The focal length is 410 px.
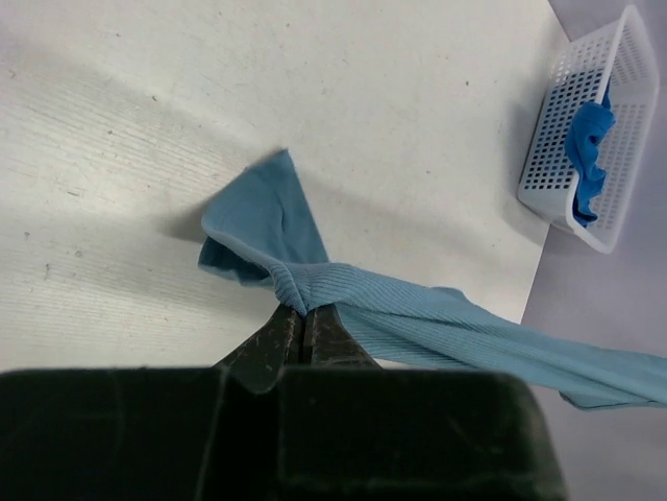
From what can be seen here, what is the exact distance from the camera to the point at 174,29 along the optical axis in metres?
0.32

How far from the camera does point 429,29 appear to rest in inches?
19.50

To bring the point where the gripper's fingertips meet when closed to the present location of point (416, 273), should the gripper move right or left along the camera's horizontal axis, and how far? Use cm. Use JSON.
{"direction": "right", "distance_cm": 13.1}

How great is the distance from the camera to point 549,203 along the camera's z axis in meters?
0.63

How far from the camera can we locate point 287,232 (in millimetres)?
409

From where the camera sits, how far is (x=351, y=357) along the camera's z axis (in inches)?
3.37

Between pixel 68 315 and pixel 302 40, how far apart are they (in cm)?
31.7

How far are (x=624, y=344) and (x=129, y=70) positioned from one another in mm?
859

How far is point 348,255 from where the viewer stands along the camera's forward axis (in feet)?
1.57

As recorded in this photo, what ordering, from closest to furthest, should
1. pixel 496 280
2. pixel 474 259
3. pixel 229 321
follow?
pixel 229 321 → pixel 474 259 → pixel 496 280

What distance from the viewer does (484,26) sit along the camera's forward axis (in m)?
0.56

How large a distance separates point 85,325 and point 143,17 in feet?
0.78

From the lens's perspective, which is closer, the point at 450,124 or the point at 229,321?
the point at 229,321

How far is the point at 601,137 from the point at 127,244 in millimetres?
625

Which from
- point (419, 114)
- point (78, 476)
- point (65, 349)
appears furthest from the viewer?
point (419, 114)

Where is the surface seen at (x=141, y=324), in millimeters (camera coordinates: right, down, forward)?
(-156, 59, 344)

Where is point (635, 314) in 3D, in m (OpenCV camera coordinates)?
(0.555, 0.108, 0.725)

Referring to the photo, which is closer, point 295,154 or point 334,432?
point 334,432

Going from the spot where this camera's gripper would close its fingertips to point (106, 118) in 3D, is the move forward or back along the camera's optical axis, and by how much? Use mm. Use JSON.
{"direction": "forward", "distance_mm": 151}

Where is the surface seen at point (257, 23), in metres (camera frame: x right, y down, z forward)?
(-0.060, -0.204, 0.359)

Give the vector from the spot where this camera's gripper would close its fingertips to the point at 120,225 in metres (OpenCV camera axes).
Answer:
(-0.156, -0.039, 0.171)

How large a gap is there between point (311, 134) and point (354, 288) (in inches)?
11.56

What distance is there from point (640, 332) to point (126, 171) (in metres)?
0.84

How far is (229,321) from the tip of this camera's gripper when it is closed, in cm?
26.8

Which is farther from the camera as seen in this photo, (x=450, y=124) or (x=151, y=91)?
(x=450, y=124)

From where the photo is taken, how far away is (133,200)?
323mm

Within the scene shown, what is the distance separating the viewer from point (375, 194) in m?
0.49
